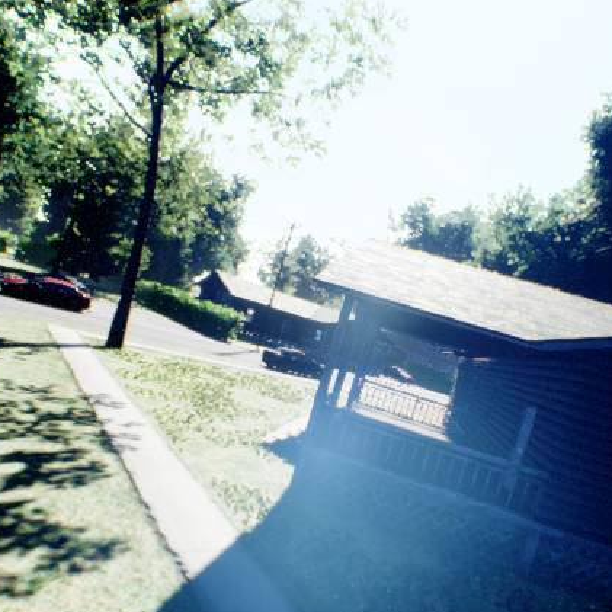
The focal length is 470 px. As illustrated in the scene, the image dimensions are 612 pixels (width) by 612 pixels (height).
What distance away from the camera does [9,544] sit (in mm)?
5455

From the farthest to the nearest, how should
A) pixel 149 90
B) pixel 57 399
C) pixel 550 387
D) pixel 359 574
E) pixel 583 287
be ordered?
pixel 149 90 → pixel 583 287 → pixel 57 399 → pixel 550 387 → pixel 359 574

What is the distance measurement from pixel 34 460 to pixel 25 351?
30.9 ft

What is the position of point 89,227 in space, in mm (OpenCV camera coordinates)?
(-28156, -9753, 66471)

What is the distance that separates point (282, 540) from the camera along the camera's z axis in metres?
7.38

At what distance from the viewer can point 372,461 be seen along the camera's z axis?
936 cm

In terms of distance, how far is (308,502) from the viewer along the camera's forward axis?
9.35 m

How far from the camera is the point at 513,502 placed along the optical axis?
32.5 ft

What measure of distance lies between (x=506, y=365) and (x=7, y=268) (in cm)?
5894

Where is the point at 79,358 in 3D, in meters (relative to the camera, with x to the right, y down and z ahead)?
(-7.96, 1.98, 17.30)

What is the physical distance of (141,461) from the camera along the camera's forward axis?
905 cm

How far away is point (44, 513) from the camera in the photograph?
6302 millimetres

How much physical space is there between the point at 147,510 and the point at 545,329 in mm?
8224

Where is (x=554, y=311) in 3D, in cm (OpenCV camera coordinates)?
(611, 16, 1093)

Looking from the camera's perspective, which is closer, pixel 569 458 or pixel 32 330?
pixel 569 458

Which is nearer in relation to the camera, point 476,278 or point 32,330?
point 476,278

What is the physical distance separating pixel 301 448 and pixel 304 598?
3.97 m

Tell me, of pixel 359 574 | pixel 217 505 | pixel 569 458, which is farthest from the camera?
pixel 569 458

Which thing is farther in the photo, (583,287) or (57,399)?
(583,287)

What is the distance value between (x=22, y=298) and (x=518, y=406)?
3021 centimetres

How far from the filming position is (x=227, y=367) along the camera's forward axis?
86.7 ft

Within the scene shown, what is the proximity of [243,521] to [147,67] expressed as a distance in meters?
23.5

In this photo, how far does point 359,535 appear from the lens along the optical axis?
8.29 metres
